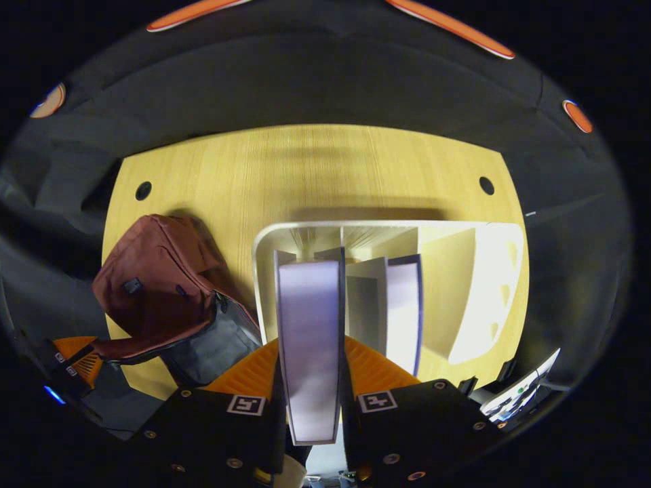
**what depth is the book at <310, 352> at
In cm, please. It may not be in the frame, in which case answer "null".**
10.3 centimeters

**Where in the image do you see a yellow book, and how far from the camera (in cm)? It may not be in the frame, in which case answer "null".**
null

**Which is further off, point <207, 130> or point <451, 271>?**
point <207, 130>

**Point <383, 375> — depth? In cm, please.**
8.6 centimeters

